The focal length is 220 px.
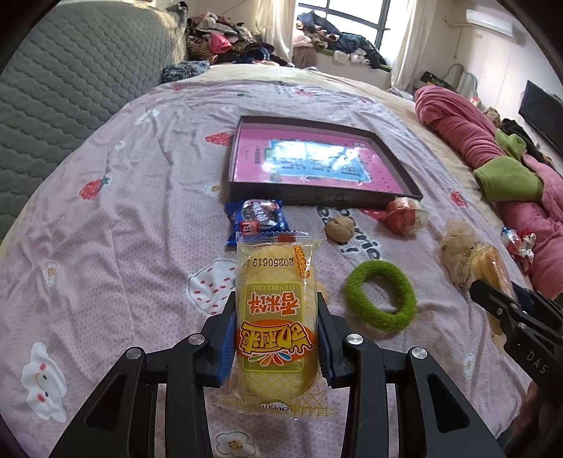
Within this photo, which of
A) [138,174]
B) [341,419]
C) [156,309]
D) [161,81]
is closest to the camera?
[341,419]

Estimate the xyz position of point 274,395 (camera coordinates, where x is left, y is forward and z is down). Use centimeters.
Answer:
(0.1, 7.7, 6.6)

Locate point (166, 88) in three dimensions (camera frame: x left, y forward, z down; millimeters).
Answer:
(403, 565, -554)

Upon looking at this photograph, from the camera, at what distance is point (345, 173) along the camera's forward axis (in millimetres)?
343

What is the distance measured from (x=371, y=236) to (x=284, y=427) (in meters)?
0.235

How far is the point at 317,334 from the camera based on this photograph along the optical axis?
9.2 cm

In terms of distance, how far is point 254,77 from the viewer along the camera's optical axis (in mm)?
840

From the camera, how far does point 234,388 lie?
0.290ft

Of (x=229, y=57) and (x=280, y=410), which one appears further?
(x=229, y=57)

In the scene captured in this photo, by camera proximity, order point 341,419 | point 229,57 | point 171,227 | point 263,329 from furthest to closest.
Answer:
point 229,57, point 171,227, point 341,419, point 263,329

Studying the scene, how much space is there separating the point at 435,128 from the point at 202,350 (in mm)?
1117

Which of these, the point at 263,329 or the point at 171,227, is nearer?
the point at 263,329

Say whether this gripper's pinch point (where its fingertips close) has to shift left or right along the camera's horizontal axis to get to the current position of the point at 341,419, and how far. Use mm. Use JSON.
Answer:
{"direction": "right", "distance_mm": 50}

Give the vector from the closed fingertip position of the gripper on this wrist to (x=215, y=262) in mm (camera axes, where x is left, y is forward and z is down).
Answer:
(62, 79, -15)

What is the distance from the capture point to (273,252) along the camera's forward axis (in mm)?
110

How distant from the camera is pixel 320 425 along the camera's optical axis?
4.77 inches

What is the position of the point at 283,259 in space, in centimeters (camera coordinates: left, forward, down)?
(-0.3, 10.8, 0.9)

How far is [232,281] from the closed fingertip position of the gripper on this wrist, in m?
0.080

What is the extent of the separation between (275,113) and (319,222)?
1.070 feet

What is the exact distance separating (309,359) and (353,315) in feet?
0.384

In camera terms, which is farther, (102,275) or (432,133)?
(432,133)

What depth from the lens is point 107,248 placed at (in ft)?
0.630

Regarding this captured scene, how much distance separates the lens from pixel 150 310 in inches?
6.50

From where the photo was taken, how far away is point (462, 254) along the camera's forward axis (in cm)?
21.6

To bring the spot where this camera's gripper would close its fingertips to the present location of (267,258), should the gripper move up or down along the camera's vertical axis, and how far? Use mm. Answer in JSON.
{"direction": "up", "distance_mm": 27}

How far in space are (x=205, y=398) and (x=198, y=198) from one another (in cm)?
23.0

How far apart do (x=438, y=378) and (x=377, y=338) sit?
0.137 metres
